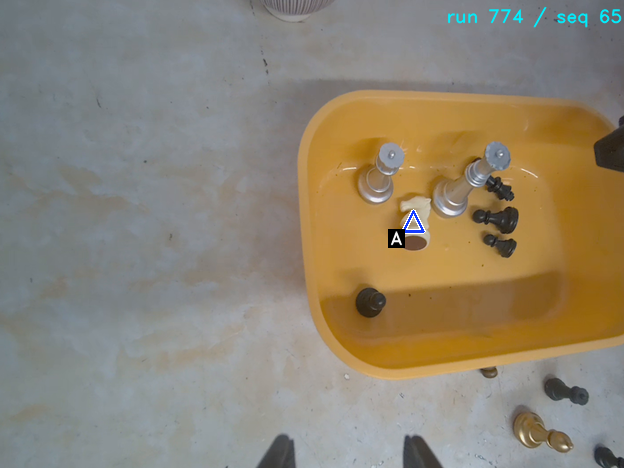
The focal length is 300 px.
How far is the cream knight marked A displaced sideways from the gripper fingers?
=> right by 5.8 cm
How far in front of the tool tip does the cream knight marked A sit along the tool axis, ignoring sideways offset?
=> around 16.0 cm
